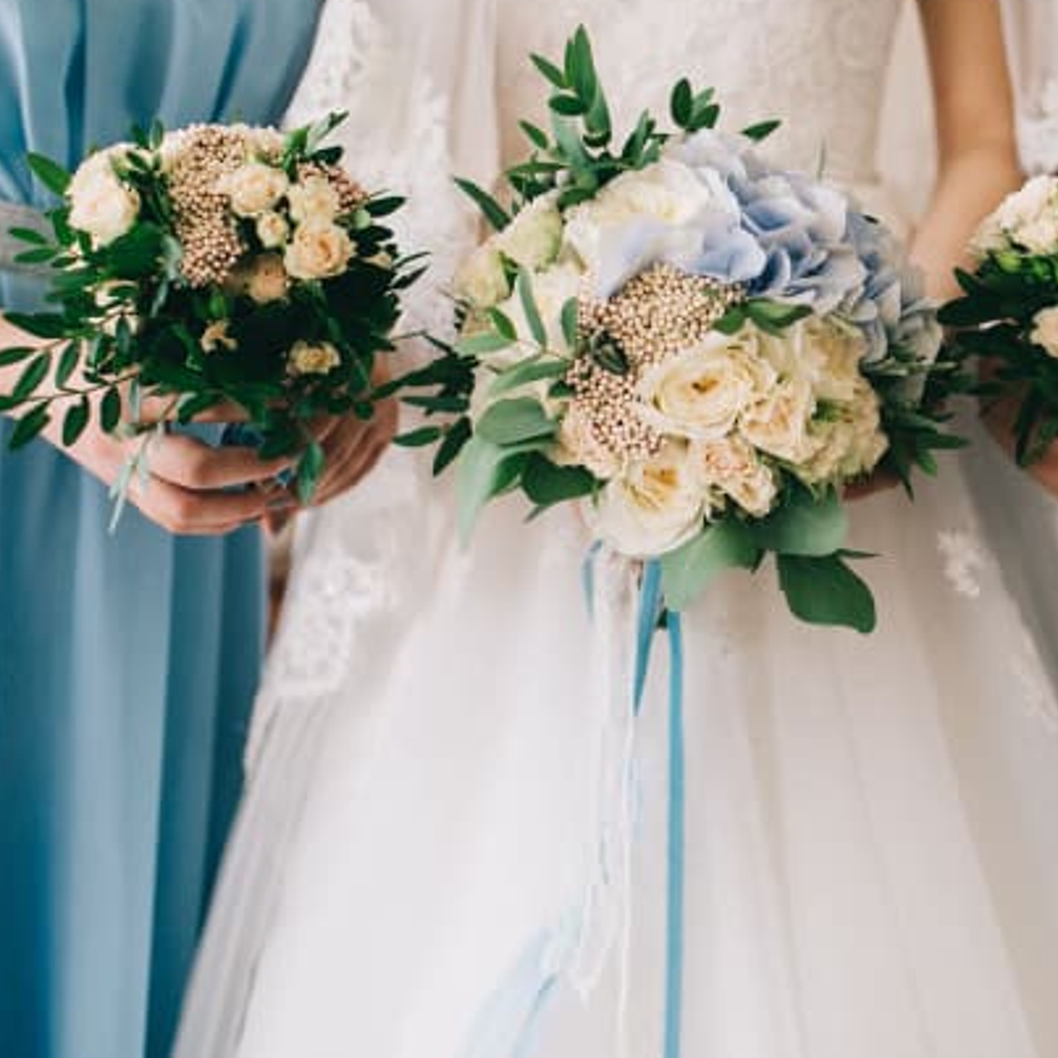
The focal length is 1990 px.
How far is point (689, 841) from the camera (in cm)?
115.6
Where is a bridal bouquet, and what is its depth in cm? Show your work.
Location: (689, 353)
Edge pixels: (468, 185), (872, 599)
Span in pixels = sqrt((872 - 468)**2 + (599 - 185)**2) = 578 px
Real span ~ 31.2 cm
Depth = focal length * real span / span in pixels = 1990 * 31.2 / 578 = 107.4 cm
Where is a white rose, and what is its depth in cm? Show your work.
Location: (639, 203)
Edge pixels: (568, 248), (707, 185)
Span in pixels = sqrt((707 - 568)**2 + (248 - 185)**2) = 153 px
Real span ~ 8.3 cm
Depth = focal length * real span / span in pixels = 1990 * 8.3 / 153 = 108.0 cm
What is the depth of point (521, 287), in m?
1.077
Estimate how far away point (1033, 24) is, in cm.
137.3
